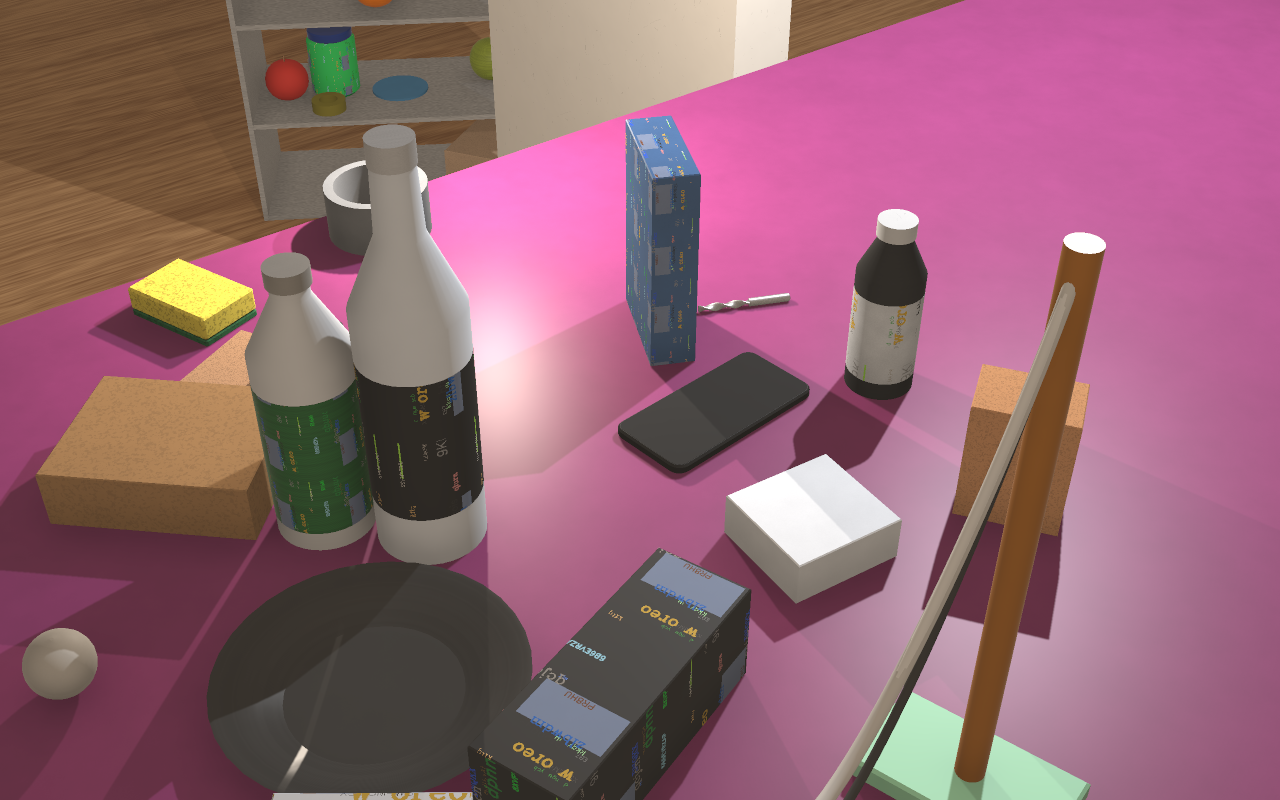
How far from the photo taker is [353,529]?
995 mm

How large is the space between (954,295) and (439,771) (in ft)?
2.13

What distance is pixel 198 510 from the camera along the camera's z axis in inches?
38.99

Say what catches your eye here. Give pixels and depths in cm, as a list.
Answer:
- box (161,461): 99.9 cm
- sponge (192,302): 119.0 cm

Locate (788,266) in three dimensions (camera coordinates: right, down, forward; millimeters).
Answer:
(132, -119, 1289)

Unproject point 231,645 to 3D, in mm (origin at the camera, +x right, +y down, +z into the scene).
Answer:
(-252, 152, 896)

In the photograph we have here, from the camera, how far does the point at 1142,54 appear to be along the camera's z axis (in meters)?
1.66

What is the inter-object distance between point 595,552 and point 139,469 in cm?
31.7

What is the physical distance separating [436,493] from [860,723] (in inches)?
12.06

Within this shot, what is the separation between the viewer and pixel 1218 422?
111.1 cm

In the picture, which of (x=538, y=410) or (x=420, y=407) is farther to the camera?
(x=538, y=410)

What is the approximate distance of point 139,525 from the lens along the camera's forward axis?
3.299 ft

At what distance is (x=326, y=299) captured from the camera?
124.4cm

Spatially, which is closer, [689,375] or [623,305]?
[689,375]

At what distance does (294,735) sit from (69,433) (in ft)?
1.02

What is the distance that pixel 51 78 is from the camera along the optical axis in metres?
3.06

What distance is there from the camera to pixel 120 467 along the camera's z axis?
0.99 m

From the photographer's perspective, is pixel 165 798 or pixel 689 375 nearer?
pixel 165 798
